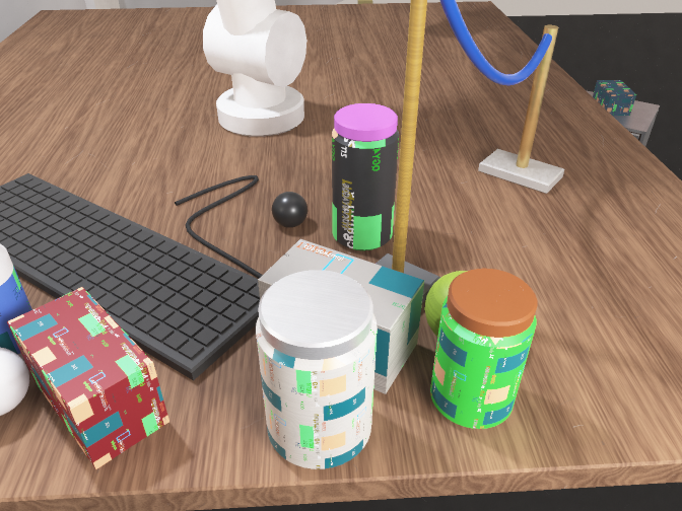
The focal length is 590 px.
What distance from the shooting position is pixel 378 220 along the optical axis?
63.6 centimetres

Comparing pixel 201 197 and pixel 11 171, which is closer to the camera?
pixel 201 197

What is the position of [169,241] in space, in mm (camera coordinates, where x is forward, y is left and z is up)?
(653, 191, 15)

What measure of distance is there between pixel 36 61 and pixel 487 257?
3.313ft

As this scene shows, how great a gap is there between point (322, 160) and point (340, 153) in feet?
0.797

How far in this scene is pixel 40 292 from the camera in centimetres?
60.5

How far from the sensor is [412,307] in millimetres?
493

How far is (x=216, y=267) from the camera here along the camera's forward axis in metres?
0.612

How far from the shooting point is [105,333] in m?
0.456

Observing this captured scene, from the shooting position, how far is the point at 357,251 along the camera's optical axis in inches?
26.08

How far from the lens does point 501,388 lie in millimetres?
440

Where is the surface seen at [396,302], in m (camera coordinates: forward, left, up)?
(0.477, -0.045, -0.038)

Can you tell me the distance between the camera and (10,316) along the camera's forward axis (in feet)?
1.625

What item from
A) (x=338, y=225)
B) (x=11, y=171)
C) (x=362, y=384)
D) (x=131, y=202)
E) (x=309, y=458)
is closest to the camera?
(x=362, y=384)

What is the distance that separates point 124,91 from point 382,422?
32.42 inches

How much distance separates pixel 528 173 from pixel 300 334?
1.685ft

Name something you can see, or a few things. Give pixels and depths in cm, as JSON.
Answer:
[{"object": "jar", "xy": [363, 175], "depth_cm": 59.9}]
